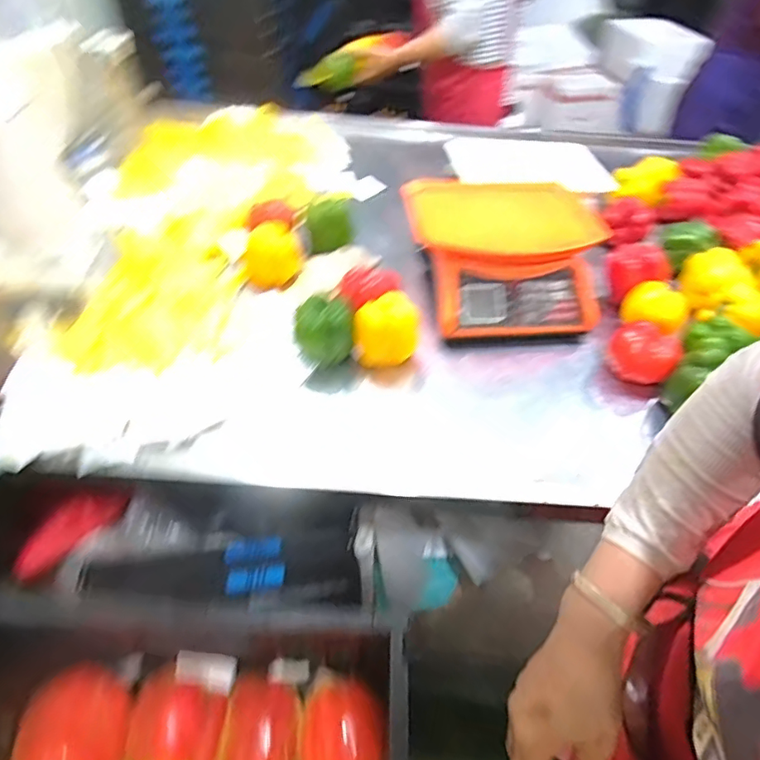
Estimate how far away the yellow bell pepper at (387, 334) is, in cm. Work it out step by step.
Edges: (387, 292), (387, 368)
Real size ≈ 10.8 cm
Size in pixels = 368 - 292 = 76 px
Focal length ≈ 520 px
Depth = focal length · real size / size in pixels = 520 · 10.8 / 76 = 73.9 cm
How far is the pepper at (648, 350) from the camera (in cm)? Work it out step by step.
Edges: (605, 353), (683, 353)
Real size ≈ 11.3 cm
Size in pixels = 683 - 605 = 78 px
Depth = focal length · real size / size in pixels = 520 · 11.3 / 78 = 75.3 cm
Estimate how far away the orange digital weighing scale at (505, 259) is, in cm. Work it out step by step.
Edges: (410, 233), (609, 233)
Real size ≈ 32.1 cm
Size in pixels = 609 - 410 = 199 px
Depth = focal length · real size / size in pixels = 520 · 32.1 / 199 = 83.9 cm
